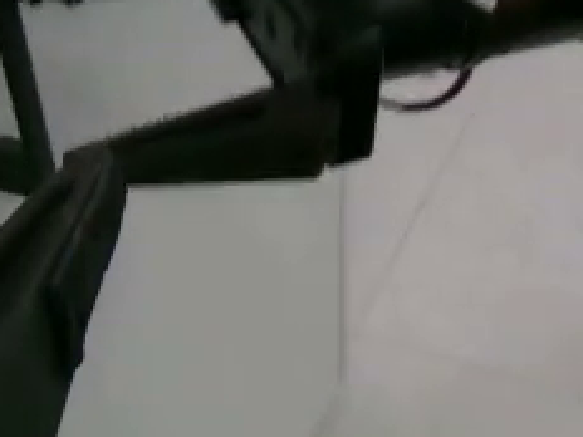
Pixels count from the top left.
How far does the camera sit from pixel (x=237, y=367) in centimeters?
63.6 centimeters.
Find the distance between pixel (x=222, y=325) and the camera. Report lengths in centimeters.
59.8 centimeters.
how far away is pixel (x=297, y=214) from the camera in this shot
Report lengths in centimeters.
65.6 centimeters.
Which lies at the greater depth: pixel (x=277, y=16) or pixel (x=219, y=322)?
Pixel (x=219, y=322).
